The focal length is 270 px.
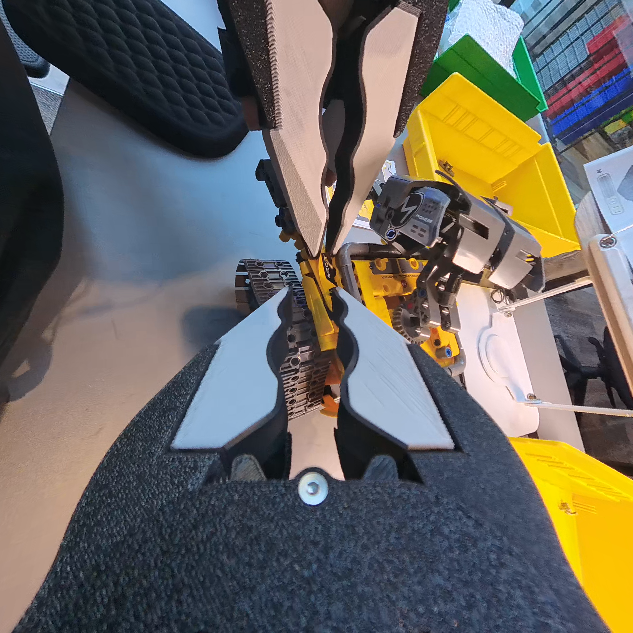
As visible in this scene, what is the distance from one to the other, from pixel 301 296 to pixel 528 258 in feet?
0.432

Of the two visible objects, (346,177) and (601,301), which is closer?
(346,177)

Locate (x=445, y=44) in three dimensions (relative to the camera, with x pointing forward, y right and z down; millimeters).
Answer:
(483, 235, -494)

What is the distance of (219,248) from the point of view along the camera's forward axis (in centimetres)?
23.9

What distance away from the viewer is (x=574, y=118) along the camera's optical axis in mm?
3414

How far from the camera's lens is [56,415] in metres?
0.162

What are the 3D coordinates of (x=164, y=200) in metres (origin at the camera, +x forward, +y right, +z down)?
(0.227, -0.130, -0.099)

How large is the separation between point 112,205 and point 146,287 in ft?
0.229

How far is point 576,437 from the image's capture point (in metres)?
0.459

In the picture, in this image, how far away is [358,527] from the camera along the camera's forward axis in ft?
0.152

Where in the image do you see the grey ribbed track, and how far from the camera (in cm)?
[301,359], 16.4 cm

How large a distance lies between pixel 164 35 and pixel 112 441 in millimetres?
346

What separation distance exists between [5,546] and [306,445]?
0.180 m

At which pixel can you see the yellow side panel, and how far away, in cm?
(318, 308), 15.5 cm

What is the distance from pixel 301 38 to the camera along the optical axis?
94 mm

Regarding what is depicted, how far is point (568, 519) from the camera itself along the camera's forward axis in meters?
0.383

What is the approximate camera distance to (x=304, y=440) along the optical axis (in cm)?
23.1

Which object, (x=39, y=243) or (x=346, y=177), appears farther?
(x=39, y=243)

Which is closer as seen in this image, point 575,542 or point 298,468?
point 298,468
